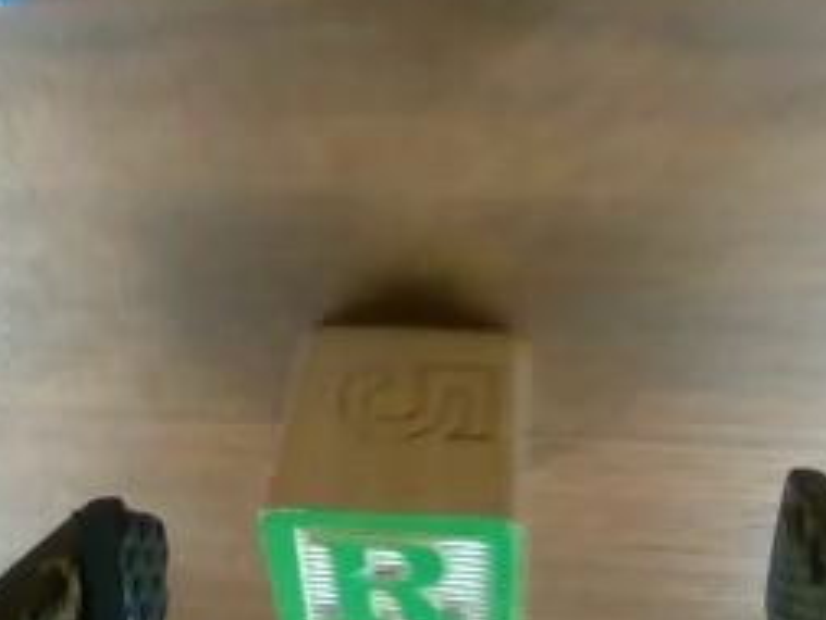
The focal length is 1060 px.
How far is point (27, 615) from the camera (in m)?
0.070
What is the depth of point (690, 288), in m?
0.127
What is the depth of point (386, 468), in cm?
11.5
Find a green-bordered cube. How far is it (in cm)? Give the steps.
Location: (386, 520)
Edge pixels: (272, 495), (514, 498)
Size in the image = sqrt((514 - 272)**2 + (498 - 495)**2) = 242 px
True size ~ 2.6 cm
Distance from the camera = focal length * true size / size in the image = 1060 * 2.6 / 242 = 11.4 cm
